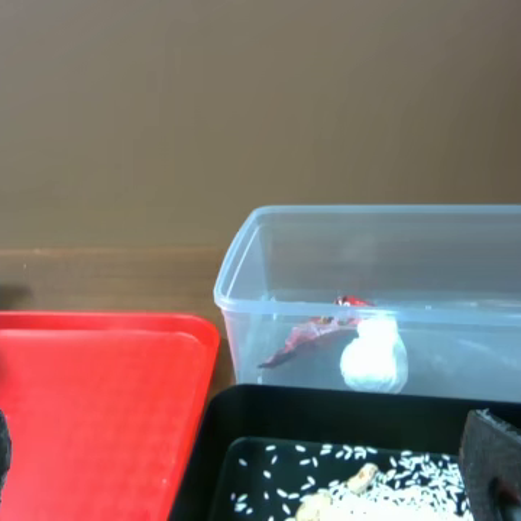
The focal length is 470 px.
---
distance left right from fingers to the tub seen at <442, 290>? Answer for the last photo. 8 inches right
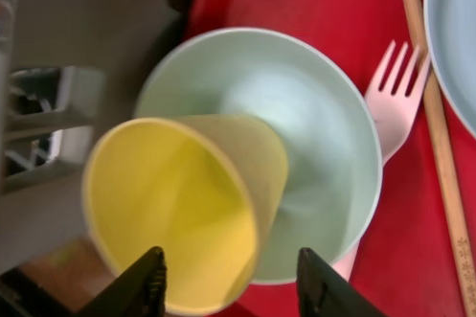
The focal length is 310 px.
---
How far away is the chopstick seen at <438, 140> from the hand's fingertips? 5 inches
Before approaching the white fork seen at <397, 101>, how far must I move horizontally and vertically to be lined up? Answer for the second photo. 3 inches right; 1 inch up
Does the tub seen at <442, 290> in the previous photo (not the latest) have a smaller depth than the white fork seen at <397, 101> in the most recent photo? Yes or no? no
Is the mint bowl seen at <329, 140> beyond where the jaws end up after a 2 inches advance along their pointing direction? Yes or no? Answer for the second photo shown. yes
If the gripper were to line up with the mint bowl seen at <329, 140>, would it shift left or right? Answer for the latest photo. right
